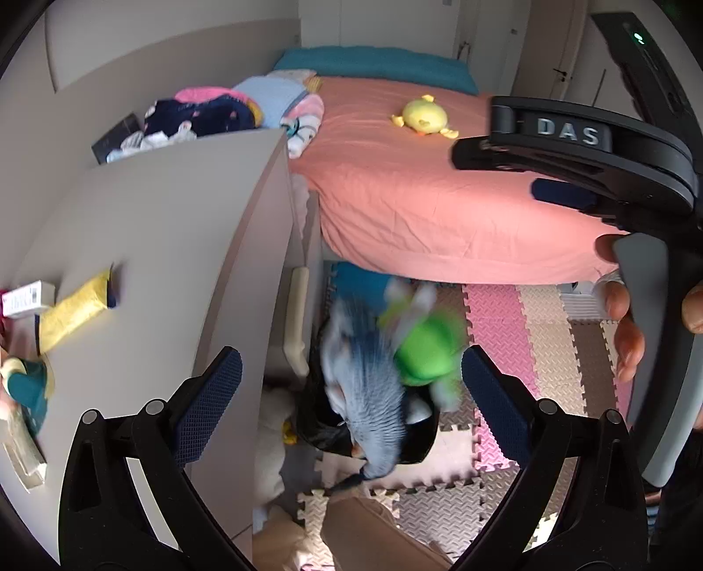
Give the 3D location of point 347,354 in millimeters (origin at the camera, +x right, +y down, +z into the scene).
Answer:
(-5, 71, 256)

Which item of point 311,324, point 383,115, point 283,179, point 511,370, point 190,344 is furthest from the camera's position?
point 383,115

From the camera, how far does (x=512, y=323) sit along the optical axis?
979 mm

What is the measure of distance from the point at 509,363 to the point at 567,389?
0.327m

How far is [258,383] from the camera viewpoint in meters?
0.294

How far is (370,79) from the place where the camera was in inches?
55.05

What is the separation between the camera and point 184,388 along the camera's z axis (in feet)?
0.236

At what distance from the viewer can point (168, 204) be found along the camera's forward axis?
24.0 centimetres

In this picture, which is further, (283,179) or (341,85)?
(341,85)

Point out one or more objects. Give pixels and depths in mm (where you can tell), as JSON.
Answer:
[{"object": "blue-and-white fish plush", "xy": [365, 387], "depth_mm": 244}, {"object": "yellow wrapper", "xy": [70, 312]}, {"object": "beige desk", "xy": [167, 229], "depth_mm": 219}, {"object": "salmon sheet", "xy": [440, 189], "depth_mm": 746}, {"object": "green-and-white plush", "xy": [424, 347], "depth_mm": 296}, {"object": "black bin", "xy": [418, 444], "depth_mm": 571}]

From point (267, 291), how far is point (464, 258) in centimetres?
78.3

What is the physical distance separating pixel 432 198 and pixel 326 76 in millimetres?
1311

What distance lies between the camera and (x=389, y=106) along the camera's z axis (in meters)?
1.083

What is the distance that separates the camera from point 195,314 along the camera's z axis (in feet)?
0.564

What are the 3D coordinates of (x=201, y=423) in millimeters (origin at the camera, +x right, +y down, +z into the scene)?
(-49, 46, 69)

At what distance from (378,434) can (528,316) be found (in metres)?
1.062

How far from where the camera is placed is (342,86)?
1258 millimetres

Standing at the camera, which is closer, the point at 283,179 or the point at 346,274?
the point at 283,179
